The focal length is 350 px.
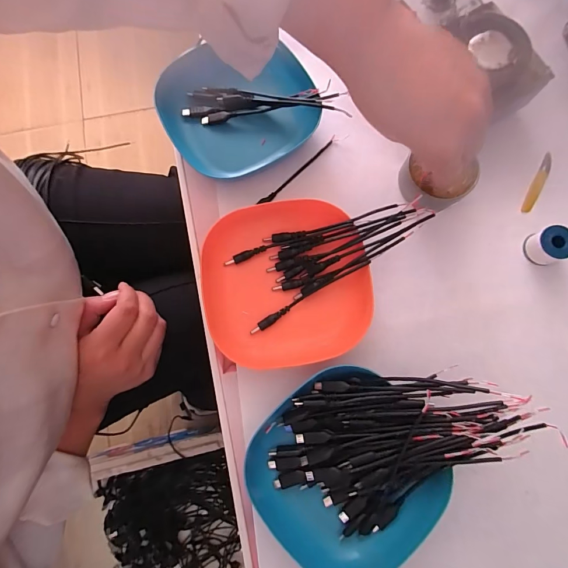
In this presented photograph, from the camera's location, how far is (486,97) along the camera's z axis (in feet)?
0.70

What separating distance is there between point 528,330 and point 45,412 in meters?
0.40

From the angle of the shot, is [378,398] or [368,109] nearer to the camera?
[368,109]

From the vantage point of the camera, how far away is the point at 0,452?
0.23 m

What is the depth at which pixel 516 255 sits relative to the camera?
32.4 cm

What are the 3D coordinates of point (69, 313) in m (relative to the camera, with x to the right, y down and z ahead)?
(-0.177, 0.024, 0.287)

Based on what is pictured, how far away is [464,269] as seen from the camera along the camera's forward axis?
12.62 inches

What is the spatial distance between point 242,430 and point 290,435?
41 mm

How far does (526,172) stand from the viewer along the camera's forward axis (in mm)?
334

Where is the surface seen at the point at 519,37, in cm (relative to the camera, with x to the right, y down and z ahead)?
(19.9, -20.8, 29.5)

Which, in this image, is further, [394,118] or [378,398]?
[378,398]

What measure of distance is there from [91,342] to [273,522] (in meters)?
0.21

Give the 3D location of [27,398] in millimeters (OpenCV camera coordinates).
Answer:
(-178, 80, 243)

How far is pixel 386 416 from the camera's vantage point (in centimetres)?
27.5

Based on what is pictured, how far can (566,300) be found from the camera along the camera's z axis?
313 mm

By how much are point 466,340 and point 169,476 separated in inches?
26.07

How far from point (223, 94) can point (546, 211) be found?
33.2 cm

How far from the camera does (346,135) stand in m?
0.34

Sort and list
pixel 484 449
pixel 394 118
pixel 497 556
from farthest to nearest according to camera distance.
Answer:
1. pixel 497 556
2. pixel 484 449
3. pixel 394 118

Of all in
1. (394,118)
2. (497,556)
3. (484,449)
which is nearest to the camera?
(394,118)

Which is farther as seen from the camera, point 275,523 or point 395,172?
point 395,172

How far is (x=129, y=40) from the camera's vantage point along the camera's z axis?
91.7 centimetres

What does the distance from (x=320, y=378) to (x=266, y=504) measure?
10.8 cm
